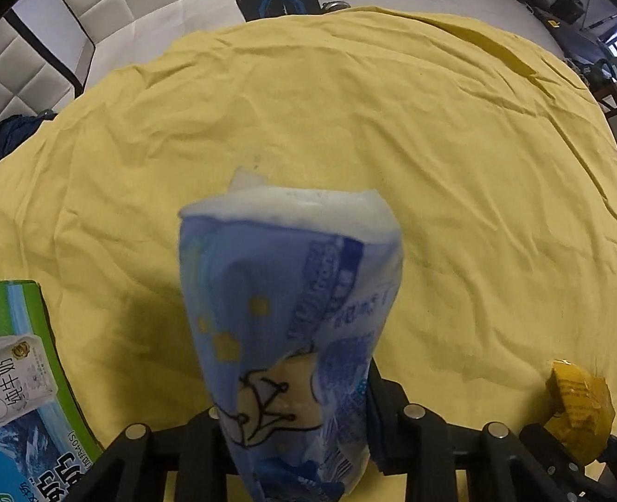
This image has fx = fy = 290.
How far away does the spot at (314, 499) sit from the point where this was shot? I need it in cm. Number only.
6.1
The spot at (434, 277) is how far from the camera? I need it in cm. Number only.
11.7
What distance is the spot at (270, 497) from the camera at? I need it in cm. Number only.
5.7
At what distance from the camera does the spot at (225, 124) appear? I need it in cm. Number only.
11.7
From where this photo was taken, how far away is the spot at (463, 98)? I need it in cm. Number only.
12.0
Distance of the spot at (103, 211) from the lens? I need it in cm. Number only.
11.0
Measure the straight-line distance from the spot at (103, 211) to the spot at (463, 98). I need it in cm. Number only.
19.1
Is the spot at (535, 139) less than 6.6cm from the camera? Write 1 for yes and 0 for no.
0
